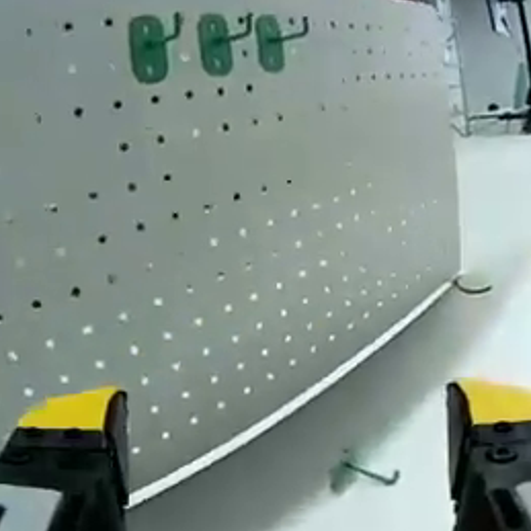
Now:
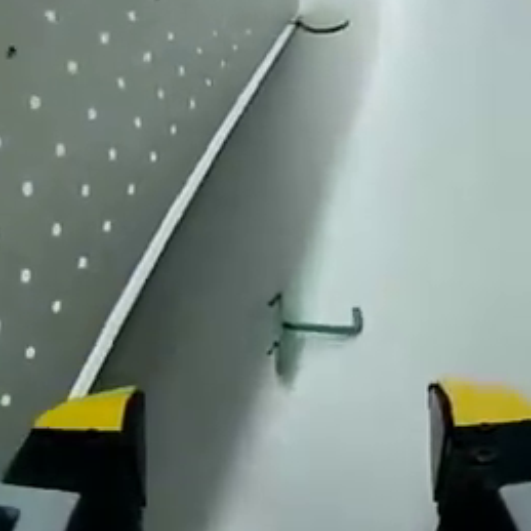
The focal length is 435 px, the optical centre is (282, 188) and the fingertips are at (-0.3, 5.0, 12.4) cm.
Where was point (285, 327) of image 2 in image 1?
[346, 466]
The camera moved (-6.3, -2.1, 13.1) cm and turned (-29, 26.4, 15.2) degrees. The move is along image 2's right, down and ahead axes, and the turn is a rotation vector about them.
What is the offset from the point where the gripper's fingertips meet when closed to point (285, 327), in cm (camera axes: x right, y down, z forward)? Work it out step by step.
In image 1: (346, 466)
Lens distortion: too large to triangulate
Estimated depth ~ 20.6 cm
Right of the camera ~ 0.1 cm
Down from the camera ~ 6.8 cm
From the fingertips = (right, down, depth) - fingertips = (0.1, 6.8, 20.6) - (-0.3, 5.0, 12.4) = (0.4, 1.8, 8.2) cm
Between the fingers? no
